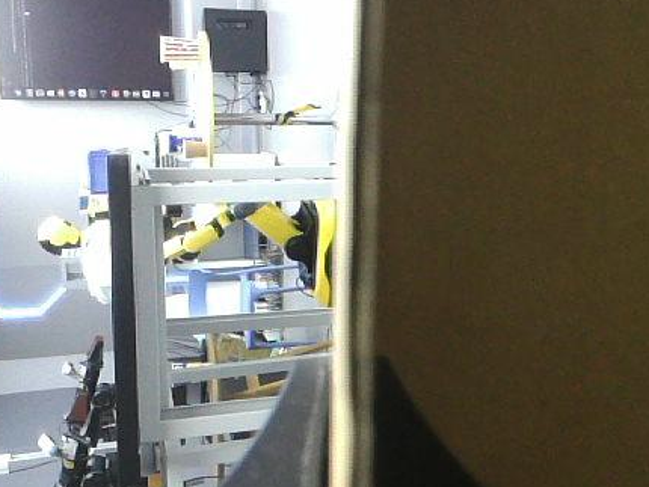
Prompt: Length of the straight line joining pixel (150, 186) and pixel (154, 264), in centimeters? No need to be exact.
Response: Roughly 19 centimeters.

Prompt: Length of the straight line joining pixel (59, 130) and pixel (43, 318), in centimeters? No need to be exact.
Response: Roughly 166 centimeters.

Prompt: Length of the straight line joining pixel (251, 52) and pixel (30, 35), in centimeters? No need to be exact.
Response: Roughly 173 centimeters.

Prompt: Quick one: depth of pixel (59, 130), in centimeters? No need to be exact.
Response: Roughly 620 centimeters.

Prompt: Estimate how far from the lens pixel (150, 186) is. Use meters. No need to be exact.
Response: Roughly 1.72 meters.

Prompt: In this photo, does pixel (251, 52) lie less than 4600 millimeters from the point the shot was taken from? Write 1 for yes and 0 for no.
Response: 0

